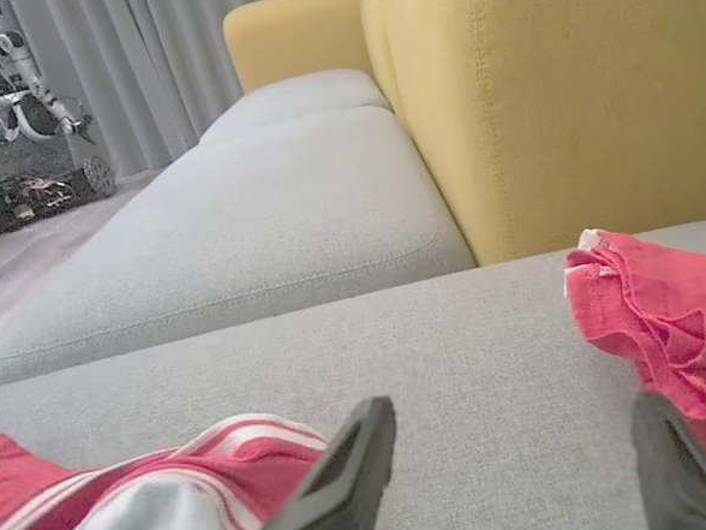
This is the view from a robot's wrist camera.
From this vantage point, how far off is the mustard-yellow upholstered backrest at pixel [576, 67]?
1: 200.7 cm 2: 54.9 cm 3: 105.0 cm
2
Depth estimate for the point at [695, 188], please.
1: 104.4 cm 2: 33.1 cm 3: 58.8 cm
3
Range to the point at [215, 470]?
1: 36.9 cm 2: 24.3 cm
2
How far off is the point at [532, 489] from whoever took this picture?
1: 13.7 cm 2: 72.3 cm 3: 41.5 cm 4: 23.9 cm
4
